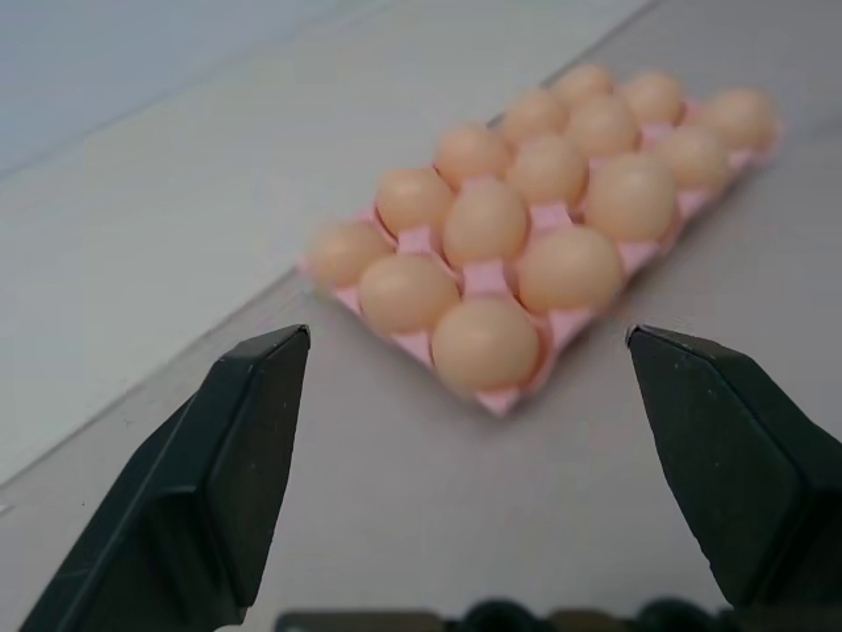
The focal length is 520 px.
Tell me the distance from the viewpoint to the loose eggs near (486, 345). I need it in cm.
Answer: 19.1 cm.
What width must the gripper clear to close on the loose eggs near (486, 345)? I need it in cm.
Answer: 4.2 cm.
